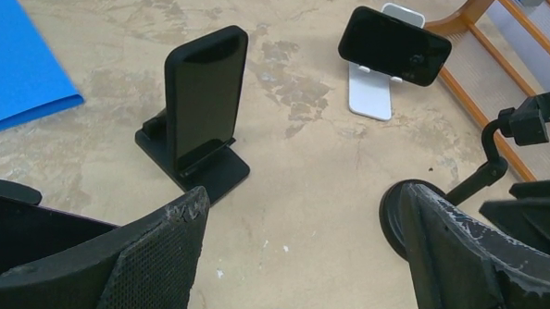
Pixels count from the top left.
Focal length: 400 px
[request] If this photo were flipped top to bottom, would the black phone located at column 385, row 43 appear to the right or left of the blue folder?
[reply] Right
[request] Scanning the image from left to right, is the black phone passed before the blue folder?
[reply] No
